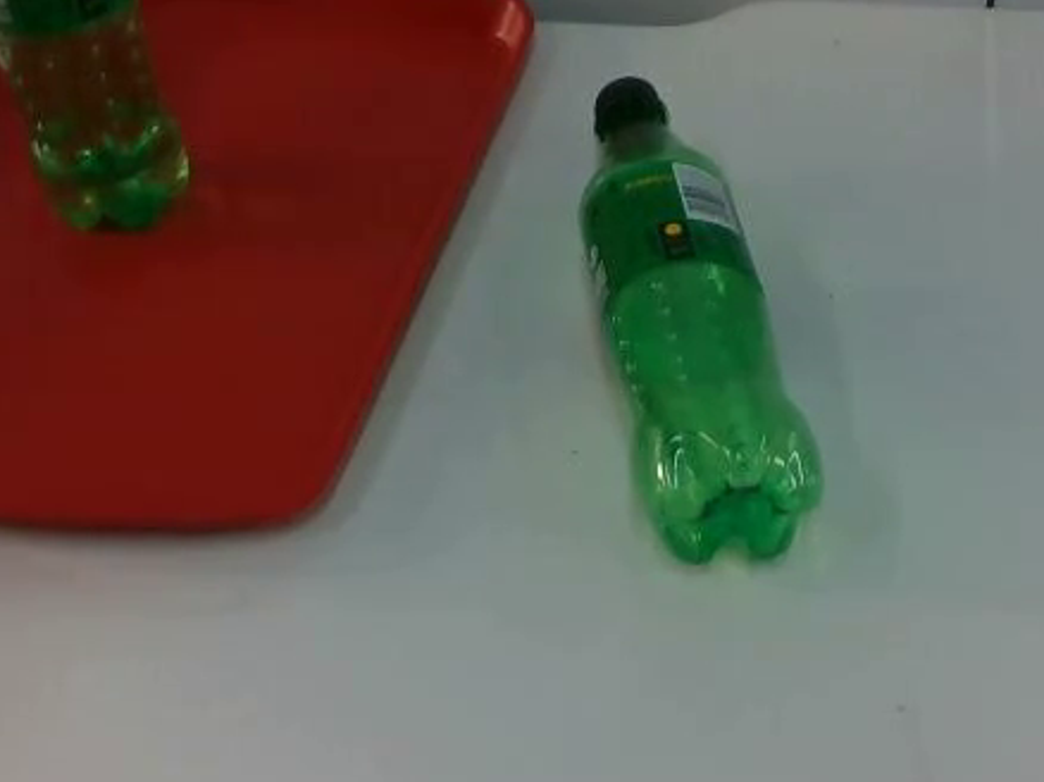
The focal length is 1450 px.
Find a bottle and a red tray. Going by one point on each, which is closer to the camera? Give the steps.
Bottle: at (725, 454), depth ≈ 46.6 cm
Red tray: at (41, 375), depth ≈ 56.0 cm
Depths: 46.6 < 56.0
Answer: bottle
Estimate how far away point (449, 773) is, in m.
0.446
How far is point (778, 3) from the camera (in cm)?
71.9
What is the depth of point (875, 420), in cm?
53.6
